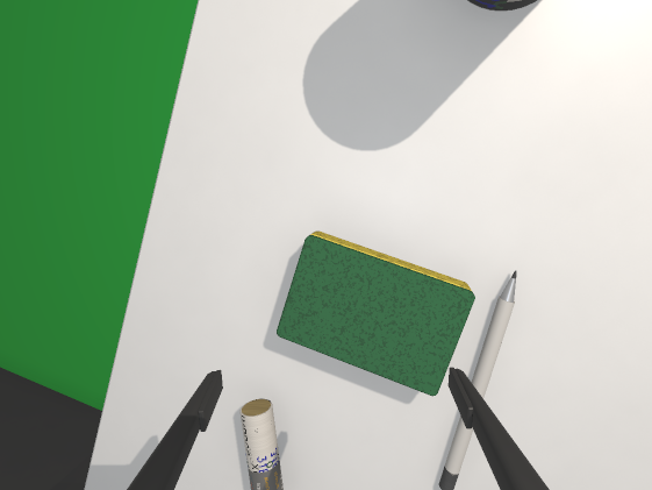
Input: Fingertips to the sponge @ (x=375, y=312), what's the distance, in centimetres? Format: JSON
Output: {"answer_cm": 11.2}
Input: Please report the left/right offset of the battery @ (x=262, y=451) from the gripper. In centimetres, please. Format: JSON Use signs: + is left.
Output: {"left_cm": 4.6}
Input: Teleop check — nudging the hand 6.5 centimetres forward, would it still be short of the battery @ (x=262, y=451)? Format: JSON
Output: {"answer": true}
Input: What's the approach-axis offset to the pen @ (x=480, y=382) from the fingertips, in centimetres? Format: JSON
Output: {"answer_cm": 10.2}
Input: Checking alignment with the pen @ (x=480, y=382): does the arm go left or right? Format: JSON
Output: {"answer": "right"}
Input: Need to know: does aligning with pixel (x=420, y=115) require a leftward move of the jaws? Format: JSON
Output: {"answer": false}
